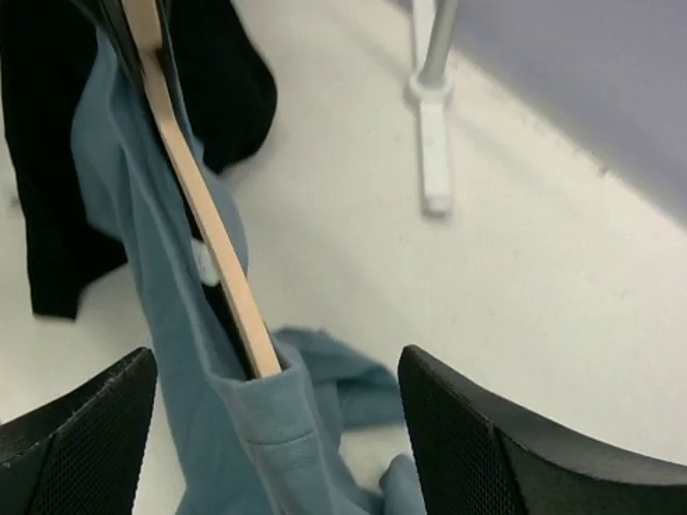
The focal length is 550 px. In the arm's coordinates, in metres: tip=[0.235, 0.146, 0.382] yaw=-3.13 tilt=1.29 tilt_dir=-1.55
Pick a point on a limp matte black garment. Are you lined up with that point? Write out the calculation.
Limp matte black garment: at (46, 41)
Spot straight below the gripper: (285, 380)
Offset right in the picture ≈ -0.188 m
Offset up in the picture ≈ 0.290 m
Picture right, in the arm's axes = (cos(yaw), sin(yaw)) = (cos(-3.13), sin(-3.13)) = (-1.000, -0.012)
Picture up, in the arm's axes = (-sin(yaw), cos(yaw)) = (0.012, -1.000)
Move = offset right · picture right + offset up · picture up = -0.188 · (-1.000, -0.012) + 0.290 · (0.012, -1.000) = (0.191, -0.288) m
Target = tip + move = (0.235, 0.146) + (0.191, -0.288) = (0.426, -0.142) m
Length of the move = √(0.191² + (-0.288)²) = 0.346 m
Lined up (within 0.02 m)? 0.346 ≥ 0.02, so no
